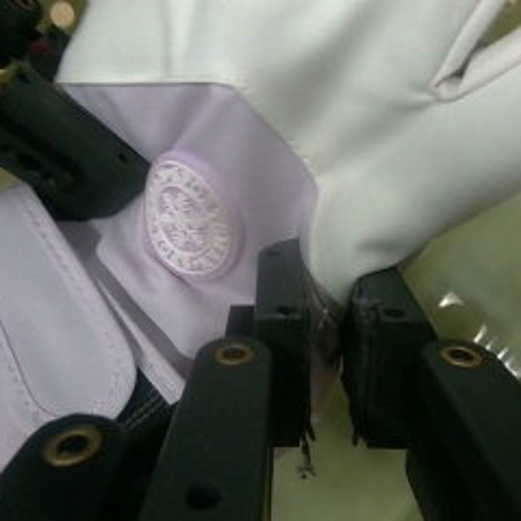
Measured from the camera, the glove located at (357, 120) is 0.087 m away.
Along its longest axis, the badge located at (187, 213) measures 0.026 m.
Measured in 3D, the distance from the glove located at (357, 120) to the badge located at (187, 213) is 0.039 m.
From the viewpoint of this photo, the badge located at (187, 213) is 0.099 m away.
